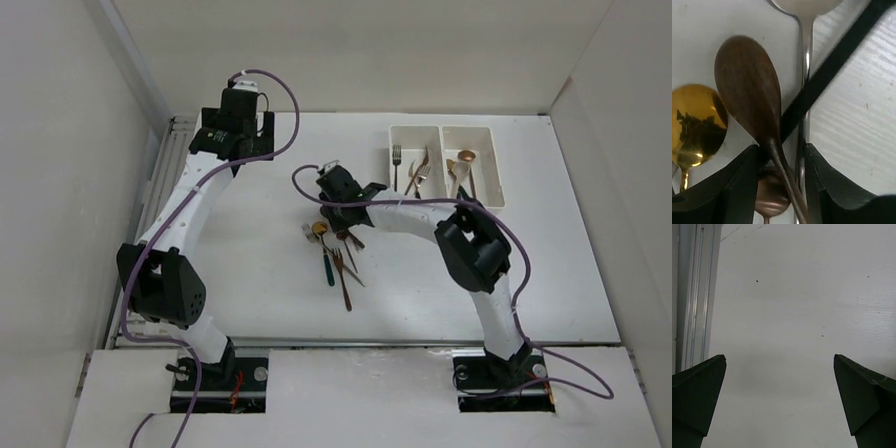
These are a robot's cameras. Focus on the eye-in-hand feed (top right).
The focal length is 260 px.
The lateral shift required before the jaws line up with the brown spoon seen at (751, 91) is 0.013m left.
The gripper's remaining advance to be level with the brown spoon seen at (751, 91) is 0.007m.
